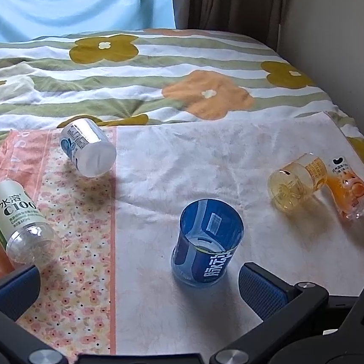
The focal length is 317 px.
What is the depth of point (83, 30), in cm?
149.0
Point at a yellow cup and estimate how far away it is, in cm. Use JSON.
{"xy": [298, 181], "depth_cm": 38.4}
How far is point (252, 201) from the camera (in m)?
0.432
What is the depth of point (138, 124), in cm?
81.6
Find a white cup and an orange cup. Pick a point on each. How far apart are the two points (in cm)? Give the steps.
White cup: at (87, 147), depth ≈ 42.1 cm
Orange cup: at (349, 191), depth ≈ 38.1 cm
Gap in the image plane ≈ 37.3 cm
Depth gap = 42.1 - 38.1 = 4.0 cm
Distance = √(gap in the image plane² + depth gap²) = √(37.3² + 4.0²) = 37.5 cm
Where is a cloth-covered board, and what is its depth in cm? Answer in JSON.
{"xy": [145, 316], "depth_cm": 32.4}
